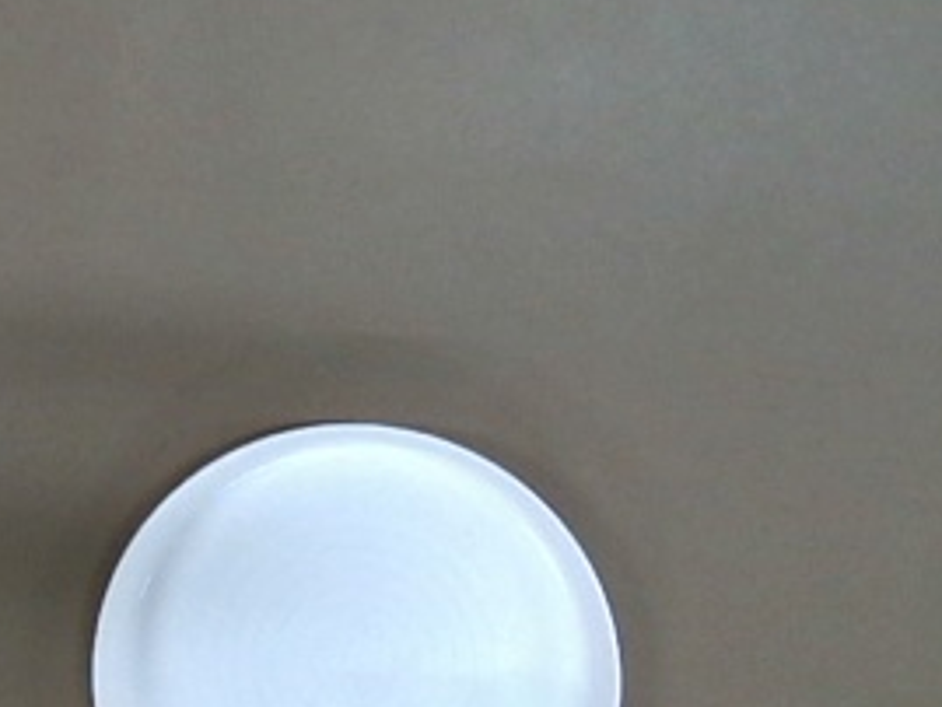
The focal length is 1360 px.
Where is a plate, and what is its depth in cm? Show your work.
Pixel: (355, 610)
Opposite edges: (92, 679), (618, 679)
Size in pixels = 618 - 92 = 526 px
Physical size ~ 18.7 cm
Depth = focal length * physical size / size in pixels = 1360 * 18.7 / 526 = 48.3 cm
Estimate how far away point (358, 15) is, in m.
0.471
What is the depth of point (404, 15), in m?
0.470
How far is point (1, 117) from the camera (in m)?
0.483
